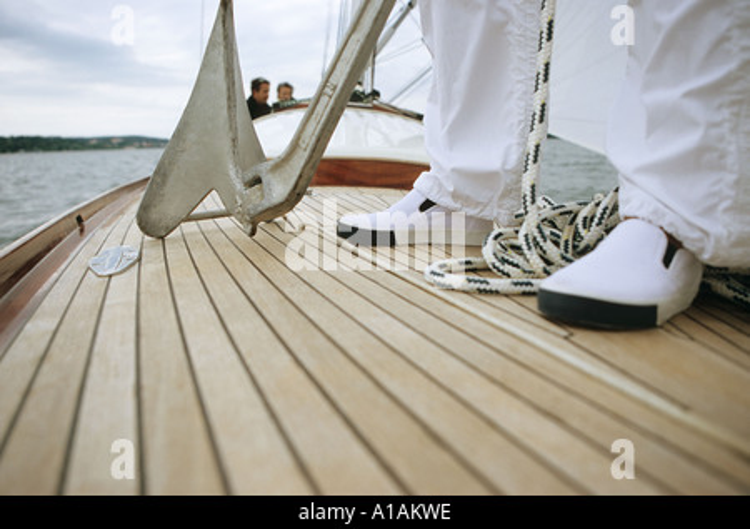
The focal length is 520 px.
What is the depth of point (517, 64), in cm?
83.4
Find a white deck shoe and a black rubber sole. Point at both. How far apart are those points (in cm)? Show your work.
White deck shoe: at (624, 281), depth ≈ 57.8 cm
Black rubber sole: at (595, 312), depth ≈ 57.3 cm
Gap across the image ≈ 4.8 cm
Depth gap = 57.8 - 57.3 = 0.5 cm
Distance = sqrt(gap across the image^2 + depth gap^2) = sqrt(4.8^2 + 0.5^2) = 4.8 cm
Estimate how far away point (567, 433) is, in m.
0.43
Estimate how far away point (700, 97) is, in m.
0.56
